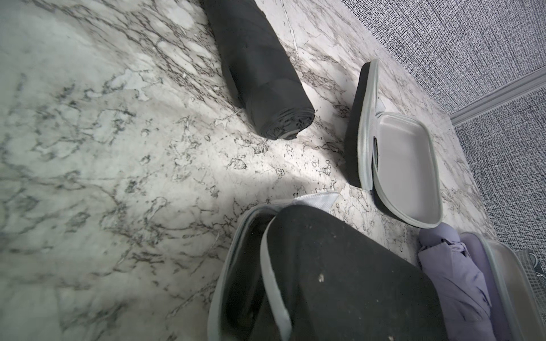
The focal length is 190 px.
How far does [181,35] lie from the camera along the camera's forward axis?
14.7 cm

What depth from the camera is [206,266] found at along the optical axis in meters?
0.108

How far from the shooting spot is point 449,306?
20.0 cm

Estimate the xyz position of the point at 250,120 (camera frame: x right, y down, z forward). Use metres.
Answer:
(-0.023, -0.041, 0.159)

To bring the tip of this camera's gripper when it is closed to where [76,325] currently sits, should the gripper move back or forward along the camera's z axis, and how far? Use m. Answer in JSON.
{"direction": "back", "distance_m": 0.019}

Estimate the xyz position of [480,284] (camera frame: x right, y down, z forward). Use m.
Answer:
(0.220, 0.112, 0.208)

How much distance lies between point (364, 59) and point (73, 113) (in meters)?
0.401

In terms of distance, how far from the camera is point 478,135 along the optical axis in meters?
0.656

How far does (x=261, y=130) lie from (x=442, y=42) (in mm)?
660

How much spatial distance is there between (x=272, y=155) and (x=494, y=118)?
87.9 centimetres

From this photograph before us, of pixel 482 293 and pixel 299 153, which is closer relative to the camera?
pixel 299 153

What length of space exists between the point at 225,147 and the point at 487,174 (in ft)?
2.805

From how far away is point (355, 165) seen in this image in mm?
186

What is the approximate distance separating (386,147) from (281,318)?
0.268 metres

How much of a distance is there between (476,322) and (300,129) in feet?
0.848

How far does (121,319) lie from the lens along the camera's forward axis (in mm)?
84

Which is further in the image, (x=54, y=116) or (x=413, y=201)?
(x=413, y=201)

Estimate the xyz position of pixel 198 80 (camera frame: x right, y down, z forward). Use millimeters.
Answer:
(-61, -66, 143)

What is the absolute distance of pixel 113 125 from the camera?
105 millimetres

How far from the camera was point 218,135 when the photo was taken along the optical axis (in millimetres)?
138

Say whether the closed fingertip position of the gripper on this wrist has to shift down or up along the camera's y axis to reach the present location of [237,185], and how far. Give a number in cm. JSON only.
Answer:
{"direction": "up", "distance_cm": 4.3}

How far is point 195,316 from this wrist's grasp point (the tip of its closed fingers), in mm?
47

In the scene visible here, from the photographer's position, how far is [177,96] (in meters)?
0.130

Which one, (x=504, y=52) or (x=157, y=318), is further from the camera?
(x=504, y=52)

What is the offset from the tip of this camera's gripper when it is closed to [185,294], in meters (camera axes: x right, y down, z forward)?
(-0.049, 0.008, 0.004)

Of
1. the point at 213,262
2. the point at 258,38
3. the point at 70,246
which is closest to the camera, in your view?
the point at 70,246

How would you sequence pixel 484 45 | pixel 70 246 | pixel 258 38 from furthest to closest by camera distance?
pixel 484 45 → pixel 258 38 → pixel 70 246
